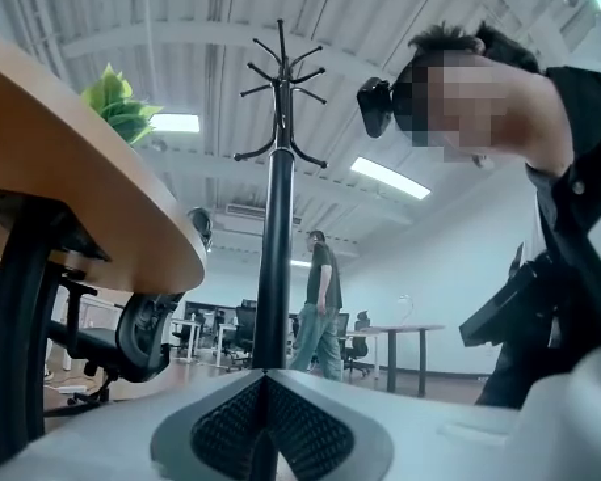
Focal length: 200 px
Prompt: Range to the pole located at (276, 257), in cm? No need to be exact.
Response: approximately 30 cm

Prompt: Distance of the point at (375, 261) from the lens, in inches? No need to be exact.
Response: approximately 173 in

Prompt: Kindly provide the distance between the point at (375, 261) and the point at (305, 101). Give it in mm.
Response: approximately 3449 mm

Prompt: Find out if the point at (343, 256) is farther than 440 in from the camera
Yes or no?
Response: no

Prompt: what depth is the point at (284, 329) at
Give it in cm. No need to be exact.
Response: approximately 26 cm

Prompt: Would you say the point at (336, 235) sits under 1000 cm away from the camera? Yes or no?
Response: yes

